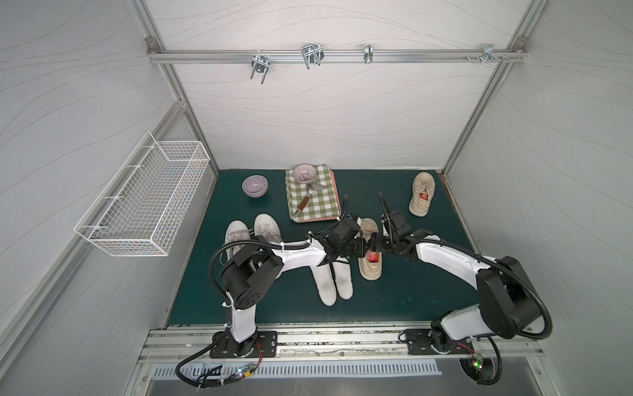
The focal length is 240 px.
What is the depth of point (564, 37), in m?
0.662
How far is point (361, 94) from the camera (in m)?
0.949
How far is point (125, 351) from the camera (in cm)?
68.0
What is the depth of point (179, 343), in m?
0.765
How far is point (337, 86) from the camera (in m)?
0.931
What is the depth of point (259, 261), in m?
0.540
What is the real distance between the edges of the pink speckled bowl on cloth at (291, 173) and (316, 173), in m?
0.119
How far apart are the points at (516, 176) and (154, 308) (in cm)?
129.5
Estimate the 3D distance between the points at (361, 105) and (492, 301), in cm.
80.0
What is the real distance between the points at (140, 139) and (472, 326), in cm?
100.1
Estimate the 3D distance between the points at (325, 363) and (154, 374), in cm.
50.3
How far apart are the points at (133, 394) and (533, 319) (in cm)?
101.5
